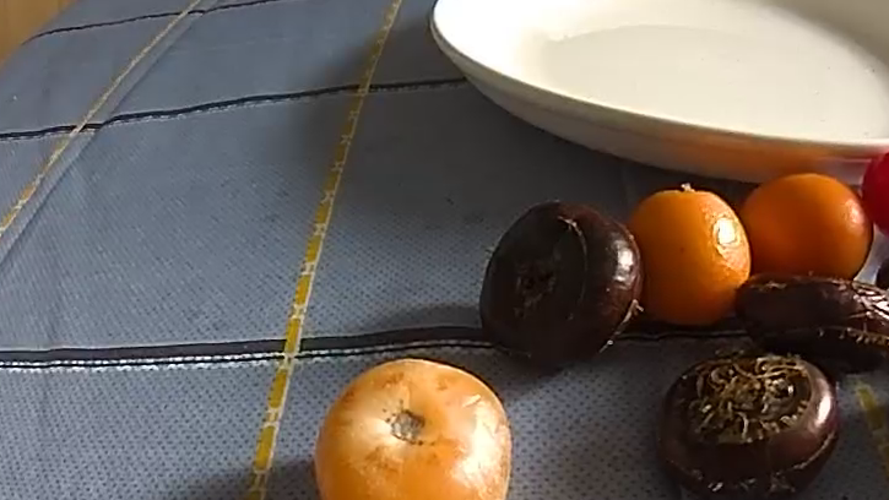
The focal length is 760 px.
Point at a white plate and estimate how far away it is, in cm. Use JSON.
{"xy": [741, 63], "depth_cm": 32.3}
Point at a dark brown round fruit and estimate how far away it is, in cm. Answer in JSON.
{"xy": [836, 322], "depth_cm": 17.0}
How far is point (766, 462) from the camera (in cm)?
15.4
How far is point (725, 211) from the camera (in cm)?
19.5
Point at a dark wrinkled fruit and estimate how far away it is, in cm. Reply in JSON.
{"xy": [564, 272], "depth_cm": 18.4}
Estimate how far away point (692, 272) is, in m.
0.189
